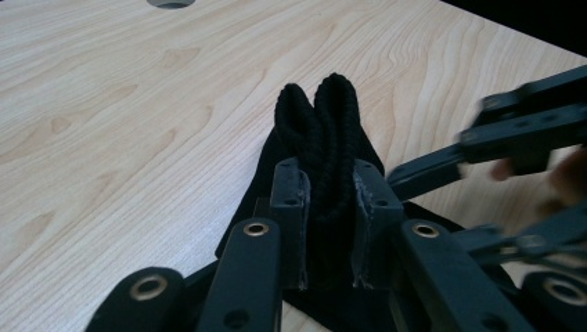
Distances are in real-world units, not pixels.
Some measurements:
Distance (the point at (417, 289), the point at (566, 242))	8.2 centimeters
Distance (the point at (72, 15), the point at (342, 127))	30.2 centimeters
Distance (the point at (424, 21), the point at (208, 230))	33.6 centimeters
